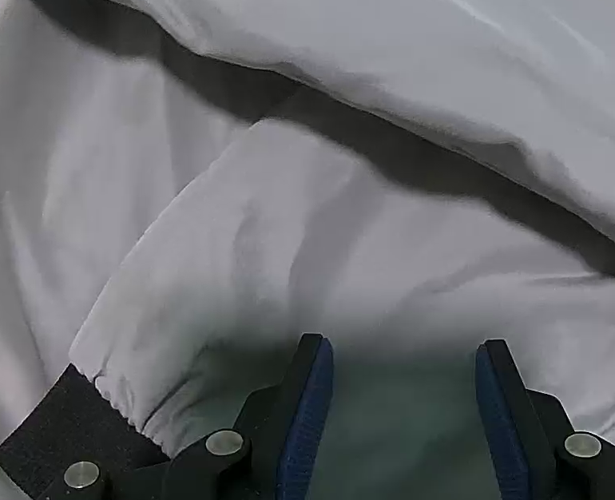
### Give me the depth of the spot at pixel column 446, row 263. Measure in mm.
125mm

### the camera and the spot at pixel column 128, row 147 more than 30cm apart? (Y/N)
N

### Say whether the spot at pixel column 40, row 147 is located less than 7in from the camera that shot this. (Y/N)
Y

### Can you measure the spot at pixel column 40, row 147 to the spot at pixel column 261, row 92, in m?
0.070m

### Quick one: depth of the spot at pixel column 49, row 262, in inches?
4.8in

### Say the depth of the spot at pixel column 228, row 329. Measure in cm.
11.5cm

